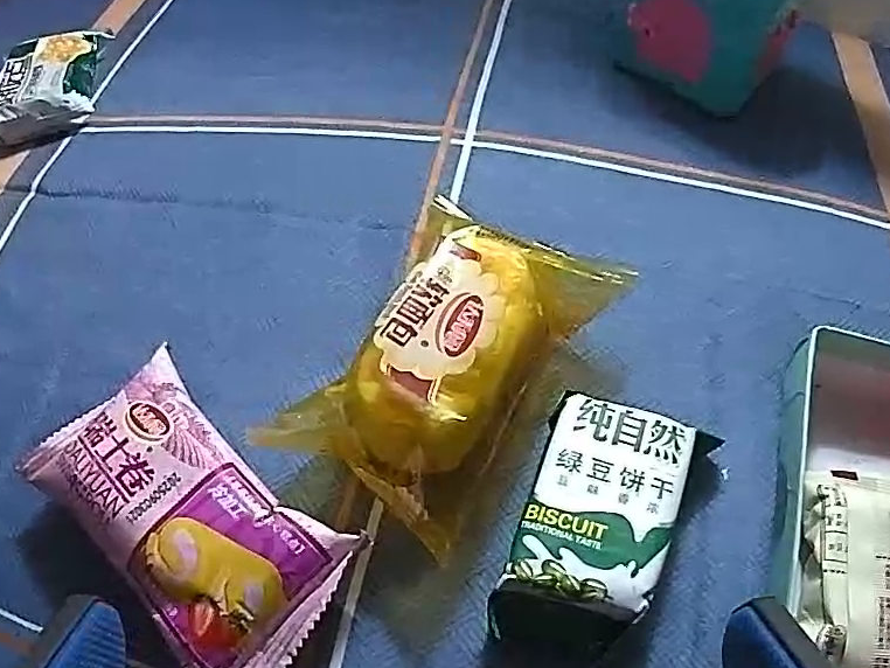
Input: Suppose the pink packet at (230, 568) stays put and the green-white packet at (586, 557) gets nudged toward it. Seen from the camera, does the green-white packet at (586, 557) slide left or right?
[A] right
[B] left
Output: B
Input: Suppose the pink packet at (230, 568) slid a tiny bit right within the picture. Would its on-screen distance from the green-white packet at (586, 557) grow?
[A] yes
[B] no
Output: B
